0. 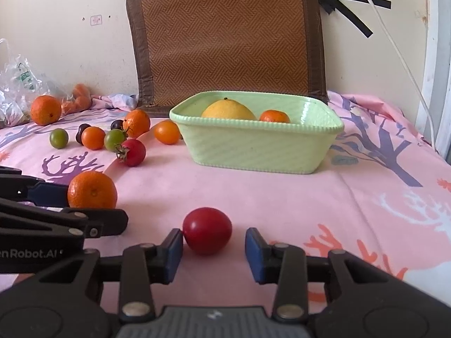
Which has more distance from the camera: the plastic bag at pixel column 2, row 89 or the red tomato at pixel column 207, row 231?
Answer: The plastic bag.
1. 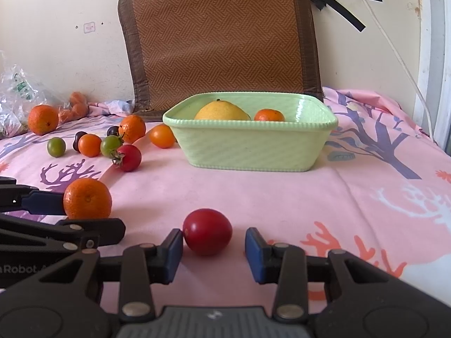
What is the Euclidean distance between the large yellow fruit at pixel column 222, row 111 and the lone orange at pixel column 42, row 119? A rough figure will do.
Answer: ~38 centimeters.
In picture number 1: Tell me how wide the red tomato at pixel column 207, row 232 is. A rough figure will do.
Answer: ~3 centimeters.
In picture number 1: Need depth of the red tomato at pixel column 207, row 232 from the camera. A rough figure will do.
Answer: ~14 centimeters.
